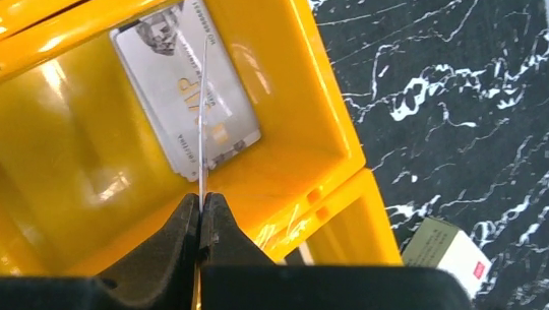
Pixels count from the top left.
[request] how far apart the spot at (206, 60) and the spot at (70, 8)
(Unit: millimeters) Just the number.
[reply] 107
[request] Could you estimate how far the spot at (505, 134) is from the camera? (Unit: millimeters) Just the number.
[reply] 413
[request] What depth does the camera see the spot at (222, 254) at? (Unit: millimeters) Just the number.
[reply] 88
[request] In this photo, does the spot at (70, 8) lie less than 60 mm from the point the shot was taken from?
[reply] No
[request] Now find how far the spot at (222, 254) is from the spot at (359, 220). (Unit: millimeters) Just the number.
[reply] 165
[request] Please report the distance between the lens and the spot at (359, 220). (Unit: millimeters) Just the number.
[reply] 243
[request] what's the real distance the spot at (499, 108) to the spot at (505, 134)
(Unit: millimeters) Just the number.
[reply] 27
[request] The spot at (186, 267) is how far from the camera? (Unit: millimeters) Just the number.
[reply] 82
